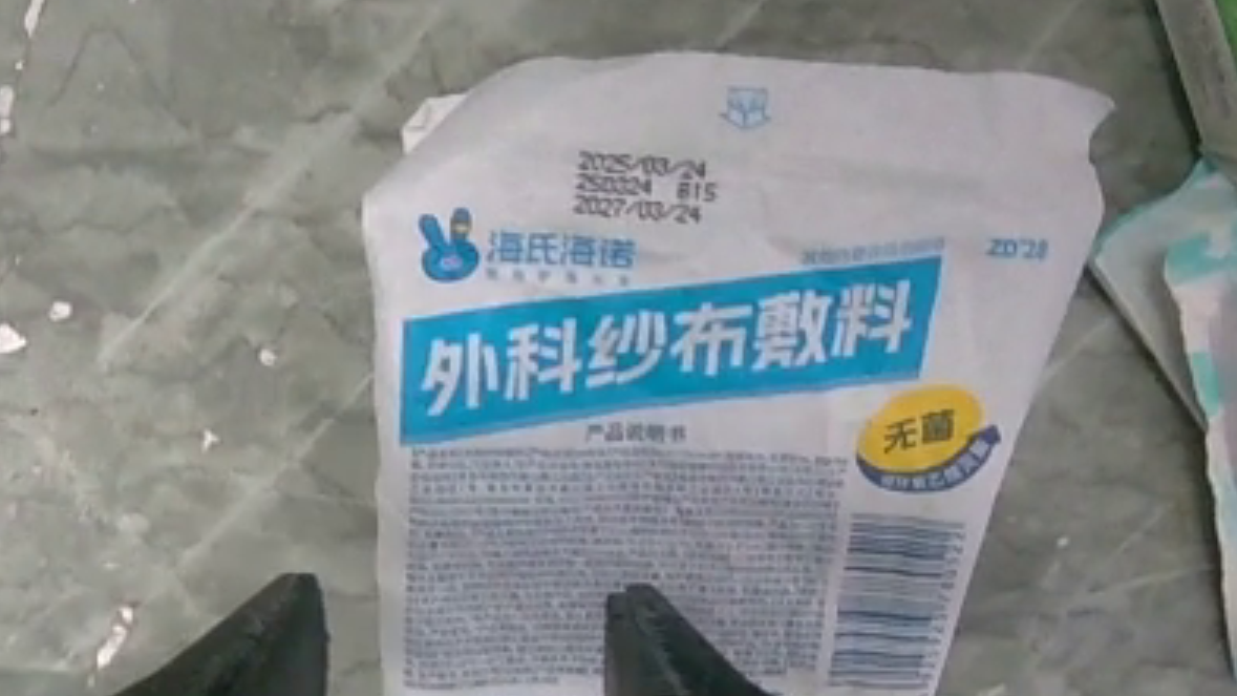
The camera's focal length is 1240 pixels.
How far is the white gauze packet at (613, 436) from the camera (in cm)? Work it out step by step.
Physical size ≈ 8.9 cm
Edges: (383, 445), (1022, 421)
Apparent size = √((1022 - 383)² + (445 - 421)²) = 639 px
Depth = focal length · physical size / apparent size = 1240 · 8.9 / 639 = 17.3 cm
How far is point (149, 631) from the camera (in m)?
0.187
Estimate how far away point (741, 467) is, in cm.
17.3
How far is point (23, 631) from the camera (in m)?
0.185
